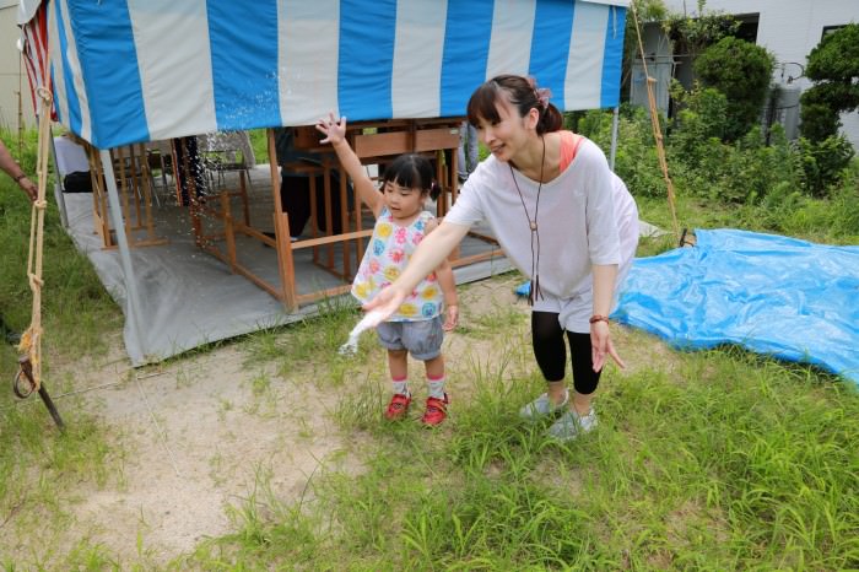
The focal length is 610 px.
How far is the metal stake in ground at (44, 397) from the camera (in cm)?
247.1
